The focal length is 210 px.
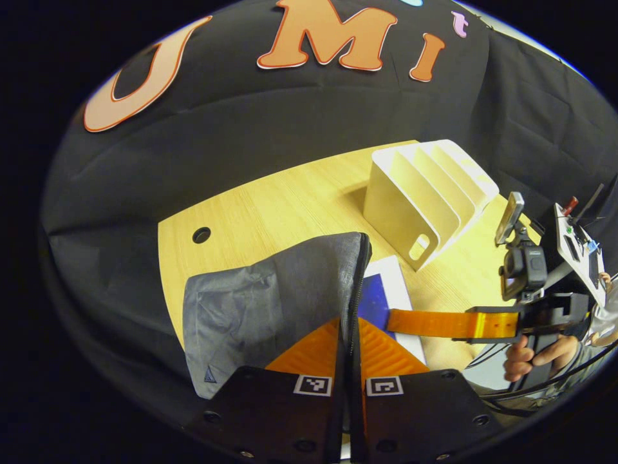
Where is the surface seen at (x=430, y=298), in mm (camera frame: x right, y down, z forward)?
(261, 166, 370)

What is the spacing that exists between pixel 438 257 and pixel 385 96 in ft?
1.997

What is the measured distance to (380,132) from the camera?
0.687 metres

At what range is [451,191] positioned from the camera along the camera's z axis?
39.4 centimetres

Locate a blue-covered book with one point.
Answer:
[385, 289]

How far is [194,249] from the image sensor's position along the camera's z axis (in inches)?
18.91

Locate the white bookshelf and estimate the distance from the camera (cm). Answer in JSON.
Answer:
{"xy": [425, 200], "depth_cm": 39.3}

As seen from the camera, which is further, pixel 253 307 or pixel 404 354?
pixel 253 307

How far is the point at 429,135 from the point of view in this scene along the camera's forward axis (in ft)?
2.648

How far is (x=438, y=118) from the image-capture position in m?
0.687

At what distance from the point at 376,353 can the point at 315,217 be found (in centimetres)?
46.0

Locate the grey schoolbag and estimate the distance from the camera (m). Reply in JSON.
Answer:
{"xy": [257, 303], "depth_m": 0.355}

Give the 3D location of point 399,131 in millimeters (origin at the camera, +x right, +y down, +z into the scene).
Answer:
(365, -496, 723)

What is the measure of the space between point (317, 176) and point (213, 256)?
1.368 ft

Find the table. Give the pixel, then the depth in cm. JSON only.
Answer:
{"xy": [270, 205], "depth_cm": 56.5}

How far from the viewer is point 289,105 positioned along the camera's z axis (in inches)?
17.82

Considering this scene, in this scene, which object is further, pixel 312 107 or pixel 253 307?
pixel 312 107

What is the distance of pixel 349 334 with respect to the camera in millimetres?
111

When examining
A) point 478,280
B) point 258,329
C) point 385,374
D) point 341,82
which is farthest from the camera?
point 341,82

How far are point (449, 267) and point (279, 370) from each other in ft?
1.619

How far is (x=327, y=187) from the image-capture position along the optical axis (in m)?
0.606
